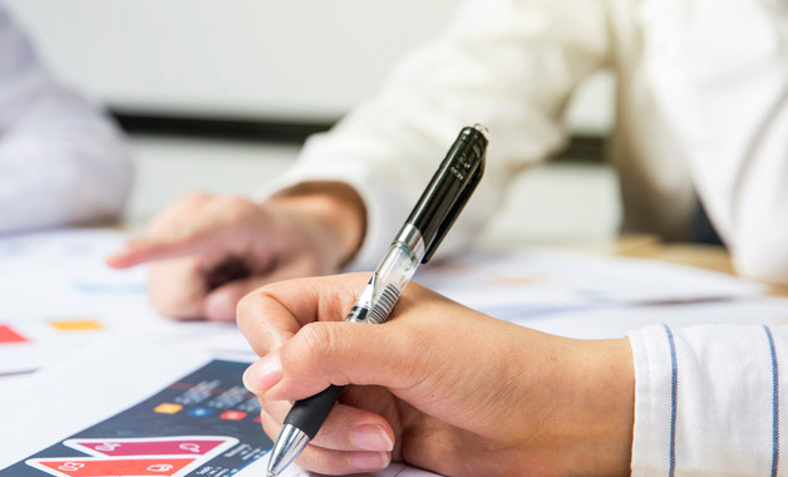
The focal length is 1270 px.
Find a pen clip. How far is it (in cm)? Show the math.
Location: (454, 211)
Opposite edges: (422, 262), (483, 162)
Apparent size = √((483 − 422)² + (262 − 162)²) = 117 px
True size ≈ 4.0 cm
Depth = focal length × true size / apparent size = 1270 × 4.0 / 117 = 43.4 cm
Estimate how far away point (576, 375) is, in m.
0.409
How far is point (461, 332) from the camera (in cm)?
39.9
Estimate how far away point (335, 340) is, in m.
0.378
